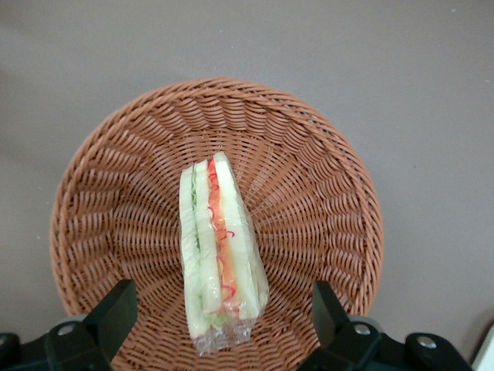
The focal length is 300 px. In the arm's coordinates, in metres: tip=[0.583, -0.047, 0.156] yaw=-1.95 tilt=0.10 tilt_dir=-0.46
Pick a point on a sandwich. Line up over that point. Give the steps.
Sandwich: at (220, 239)
Where the gripper would land: (230, 262)
Gap right in the picture ~ -0.008 m
Gap up in the picture ~ 0.014 m
Picture right, in the arm's axes = (cos(yaw), sin(yaw)) = (cos(-1.95), sin(-1.95)) = (-0.370, -0.929)
Picture up, in the arm's axes = (-sin(yaw), cos(yaw)) = (0.929, -0.370)
Move = gap right * picture right + gap up * picture up = -0.008 * (-0.370, -0.929) + 0.014 * (0.929, -0.370) = (0.016, 0.002) m
New position = tip + move = (0.583, -0.047) + (0.016, 0.002) = (0.599, -0.045) m
Distance to move = sqrt(0.016**2 + 0.002**2) = 0.016 m
Lined up to begin with (within 0.02 m)? 0.016 < 0.02, so yes
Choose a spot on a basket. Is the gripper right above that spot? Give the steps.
Basket: at (116, 193)
Where the gripper would land: (230, 262)
Gap right in the picture ~ -0.118 m
Gap up in the picture ~ 0.041 m
Picture right, in the arm's axes = (cos(yaw), sin(yaw)) = (cos(-1.95), sin(-1.95)) = (-0.370, -0.929)
Picture up, in the arm's axes = (-sin(yaw), cos(yaw)) = (0.929, -0.370)
Move = gap right * picture right + gap up * picture up = -0.118 * (-0.370, -0.929) + 0.041 * (0.929, -0.370) = (0.082, 0.094) m
New position = tip + move = (0.583, -0.047) + (0.082, 0.094) = (0.665, 0.047) m
Distance to move = sqrt(0.082**2 + 0.094**2) = 0.125 m
Lined up (within 0.02 m)? 0.125 >= 0.02, so no
